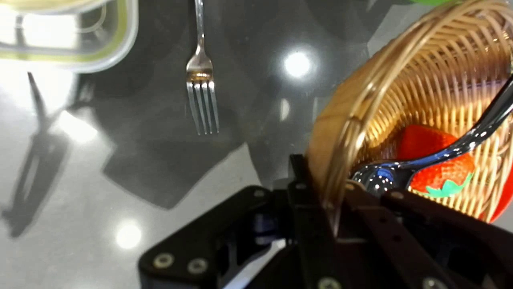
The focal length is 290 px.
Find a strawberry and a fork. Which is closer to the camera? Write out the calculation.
Strawberry: at (445, 172), depth ≈ 18.2 cm
Fork: at (199, 62), depth ≈ 26.1 cm
Depths: 18.2 < 26.1
Answer: strawberry
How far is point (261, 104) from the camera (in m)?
0.30
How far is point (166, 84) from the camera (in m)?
0.26
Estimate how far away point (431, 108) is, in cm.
19.3
